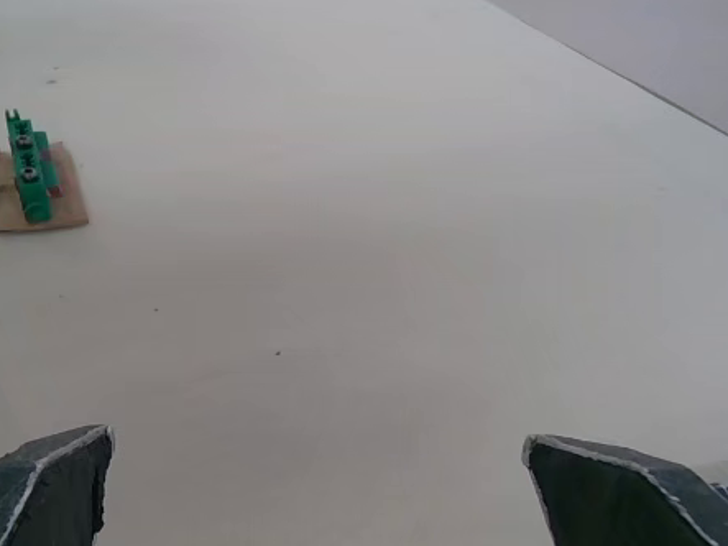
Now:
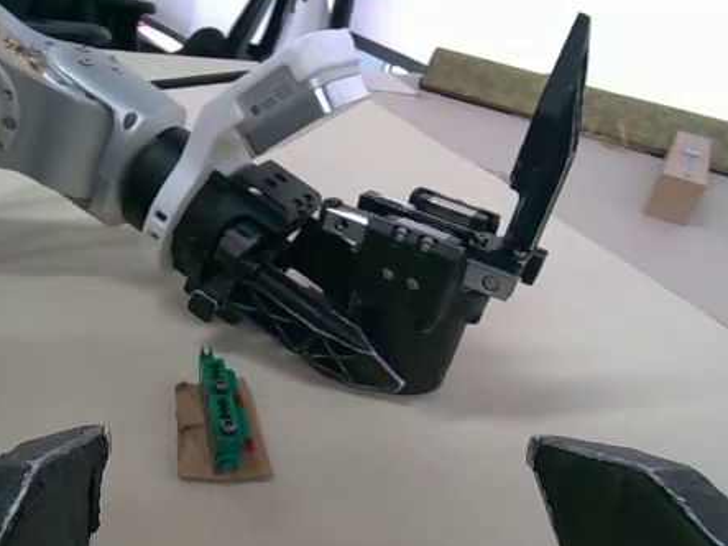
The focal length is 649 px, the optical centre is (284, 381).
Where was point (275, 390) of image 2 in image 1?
[93, 148]
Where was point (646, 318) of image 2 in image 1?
[492, 44]
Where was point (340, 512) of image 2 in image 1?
[150, 240]
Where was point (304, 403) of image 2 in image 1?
[122, 156]
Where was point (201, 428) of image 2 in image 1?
[15, 188]
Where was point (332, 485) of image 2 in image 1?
[144, 220]
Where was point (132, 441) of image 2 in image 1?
out of view
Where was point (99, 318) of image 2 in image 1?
out of view
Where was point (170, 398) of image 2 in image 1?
out of view
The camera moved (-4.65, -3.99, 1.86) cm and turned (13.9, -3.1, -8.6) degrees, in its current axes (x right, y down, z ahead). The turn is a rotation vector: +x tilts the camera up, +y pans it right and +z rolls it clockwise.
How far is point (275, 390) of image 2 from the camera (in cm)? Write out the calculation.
In image 1: (93, 148)
Lens distortion: small
With the camera's turn undone = (93, 148) rotated by (-13.9, 3.1, 8.6) degrees = (163, 295)
Shift in x = 163 - 275 = -112 px
Pixels from centre = 163 - 284 = -121 px
Depth = (focal length * move right - pixels from centre * move ahead) / shift = (649 * (-4.65) - (-121) * 1.86) / (-112) = (-3017.85 - (-225.06)) / (-112) = -2792.79 / (-112) = 24.9 cm
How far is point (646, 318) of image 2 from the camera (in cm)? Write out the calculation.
In image 1: (492, 44)
Lens distortion: small
With the camera's turn undone = (492, 44) rotated by (-13.9, 3.1, 8.6) degrees = (546, 254)
Shift in x = 546 - 646 = -100 px
Pixels from centre = 546 - 284 = 262 px
Depth = (focal length * move right - pixels from centre * move ahead) / shift = (649 * (-4.65) - 262 * 1.86) / (-100) = (-3017.85 - 487.32) / (-100) = -3505.17 / (-100) = 35.1 cm
